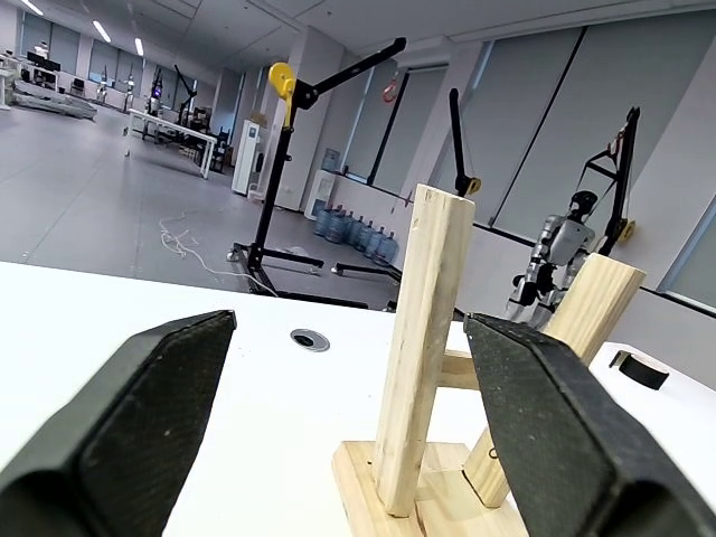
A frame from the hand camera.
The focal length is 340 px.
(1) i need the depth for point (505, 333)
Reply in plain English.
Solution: Looks like 3.2 in.
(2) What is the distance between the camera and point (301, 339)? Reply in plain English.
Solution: Around 18.4 in.
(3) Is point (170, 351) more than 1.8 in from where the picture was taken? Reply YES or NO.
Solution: YES
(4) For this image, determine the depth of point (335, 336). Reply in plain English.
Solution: Maybe 20.0 in.
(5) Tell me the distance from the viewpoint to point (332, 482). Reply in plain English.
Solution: Close to 10.8 in.
